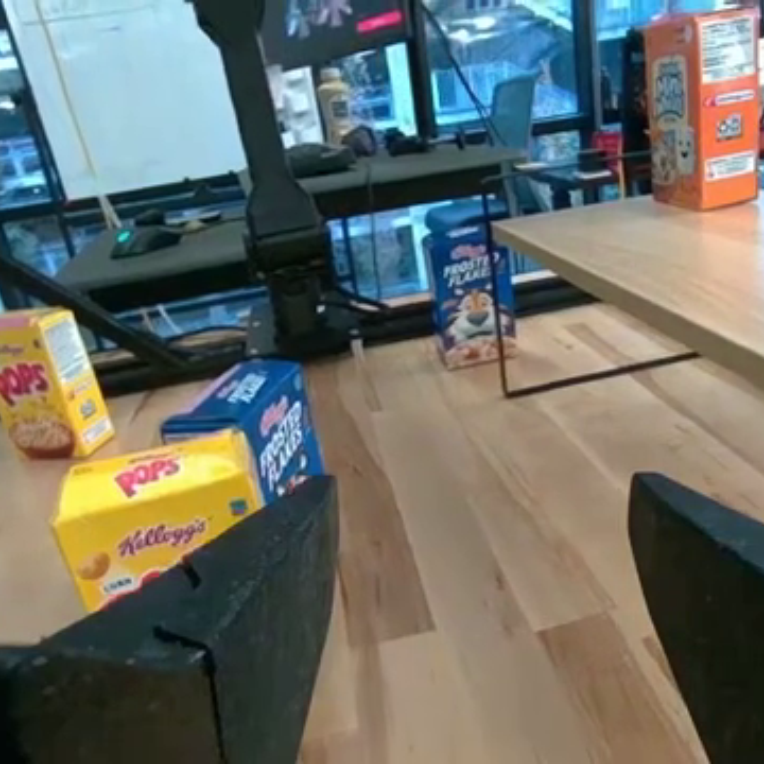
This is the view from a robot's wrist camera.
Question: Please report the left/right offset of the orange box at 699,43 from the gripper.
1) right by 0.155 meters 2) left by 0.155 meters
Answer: 1) right by 0.155 meters

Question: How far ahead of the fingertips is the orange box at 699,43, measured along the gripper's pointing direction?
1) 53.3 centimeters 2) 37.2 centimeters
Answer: 2) 37.2 centimeters

